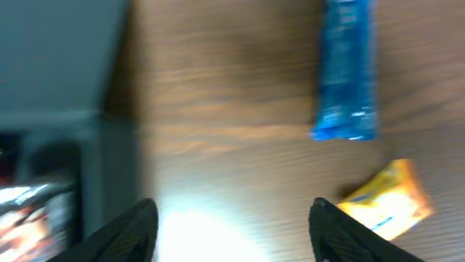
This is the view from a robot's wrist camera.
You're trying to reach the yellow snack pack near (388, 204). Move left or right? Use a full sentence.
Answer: Horizontally, the yellow snack pack near (388, 204) is offset from the gripper to the right.
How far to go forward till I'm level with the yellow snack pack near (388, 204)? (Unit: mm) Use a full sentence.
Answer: Along the tool axis, the yellow snack pack near (388, 204) sits beyond the tool tip by 100 millimeters.
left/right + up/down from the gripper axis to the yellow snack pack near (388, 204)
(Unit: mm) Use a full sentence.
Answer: To center the yellow snack pack near (388, 204) on the tool axis, the gripper moves 148 millimeters right and 84 millimeters down.
